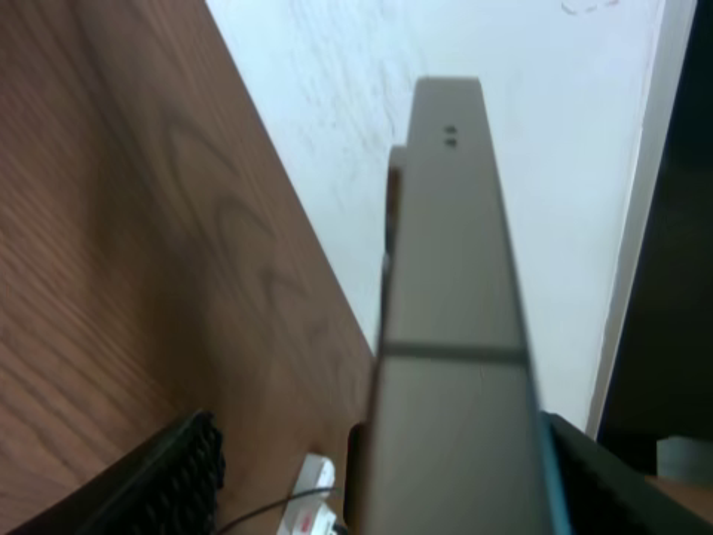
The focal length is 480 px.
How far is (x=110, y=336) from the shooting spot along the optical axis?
0.362 m

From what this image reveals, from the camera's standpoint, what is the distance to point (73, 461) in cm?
34.4

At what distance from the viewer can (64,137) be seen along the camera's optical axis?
31.8 centimetres

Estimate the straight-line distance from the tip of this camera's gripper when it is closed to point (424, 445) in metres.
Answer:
0.025

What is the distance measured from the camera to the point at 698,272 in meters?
0.633

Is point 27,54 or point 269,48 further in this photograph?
point 269,48

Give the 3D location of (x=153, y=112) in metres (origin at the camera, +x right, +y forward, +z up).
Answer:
(-0.155, 0.379, 0.119)

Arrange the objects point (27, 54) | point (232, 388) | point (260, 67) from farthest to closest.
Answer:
point (232, 388), point (260, 67), point (27, 54)

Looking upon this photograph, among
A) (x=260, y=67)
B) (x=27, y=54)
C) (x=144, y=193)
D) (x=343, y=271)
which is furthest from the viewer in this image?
(x=343, y=271)

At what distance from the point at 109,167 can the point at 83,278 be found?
0.261ft

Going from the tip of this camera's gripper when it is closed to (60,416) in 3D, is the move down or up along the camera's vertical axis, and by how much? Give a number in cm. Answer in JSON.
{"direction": "down", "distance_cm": 6.6}

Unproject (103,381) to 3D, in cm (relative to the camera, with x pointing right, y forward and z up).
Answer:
(-18.3, 36.0, -8.3)

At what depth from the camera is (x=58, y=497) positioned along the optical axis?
0.336m

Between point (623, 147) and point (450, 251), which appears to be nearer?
point (450, 251)

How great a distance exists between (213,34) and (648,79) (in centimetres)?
36.2

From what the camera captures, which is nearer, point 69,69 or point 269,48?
point 69,69

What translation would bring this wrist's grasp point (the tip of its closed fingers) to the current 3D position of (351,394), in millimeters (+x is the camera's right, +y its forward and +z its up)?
(-13, 694, -173)

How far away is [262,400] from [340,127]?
311mm

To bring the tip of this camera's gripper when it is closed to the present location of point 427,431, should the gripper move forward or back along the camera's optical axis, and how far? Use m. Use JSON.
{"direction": "back", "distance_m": 0.022}

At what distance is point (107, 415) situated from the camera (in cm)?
36.6

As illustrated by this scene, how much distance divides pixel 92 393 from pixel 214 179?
0.666ft

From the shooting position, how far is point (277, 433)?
1.929 feet

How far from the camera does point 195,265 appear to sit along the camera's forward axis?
0.435 meters

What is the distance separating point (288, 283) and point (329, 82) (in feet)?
0.792

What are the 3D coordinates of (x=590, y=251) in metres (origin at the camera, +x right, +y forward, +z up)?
(0.256, 0.511, 0.017)

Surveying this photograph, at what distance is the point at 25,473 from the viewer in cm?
31.5

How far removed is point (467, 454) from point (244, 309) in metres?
0.457
